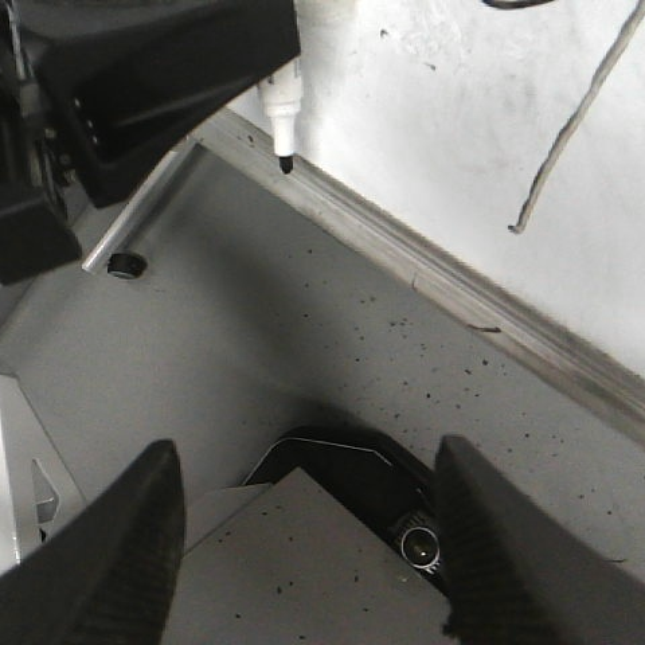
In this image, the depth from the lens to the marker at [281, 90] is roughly 8.2 inches.
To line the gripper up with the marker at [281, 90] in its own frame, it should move 0.3 inches left and 2.4 inches up.
